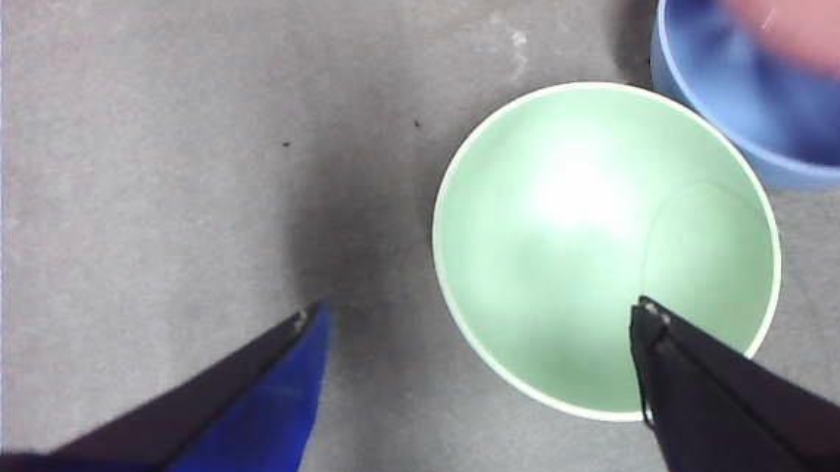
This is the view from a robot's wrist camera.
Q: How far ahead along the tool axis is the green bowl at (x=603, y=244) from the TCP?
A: 21.0 cm
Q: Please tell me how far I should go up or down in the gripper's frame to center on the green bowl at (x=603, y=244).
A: down by 8.3 cm
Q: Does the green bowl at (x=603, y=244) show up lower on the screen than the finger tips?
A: no
